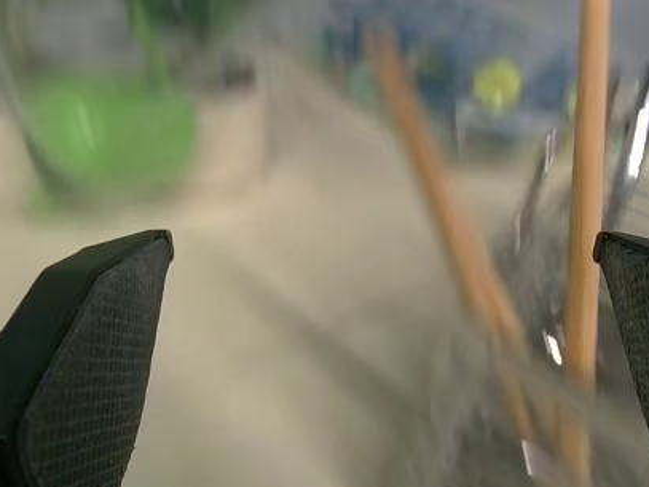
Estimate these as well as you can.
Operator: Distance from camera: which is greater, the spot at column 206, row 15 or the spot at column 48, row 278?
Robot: the spot at column 206, row 15
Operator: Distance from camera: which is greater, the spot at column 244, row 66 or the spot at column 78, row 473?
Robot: the spot at column 244, row 66
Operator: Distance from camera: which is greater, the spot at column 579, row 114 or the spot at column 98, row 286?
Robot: the spot at column 579, row 114
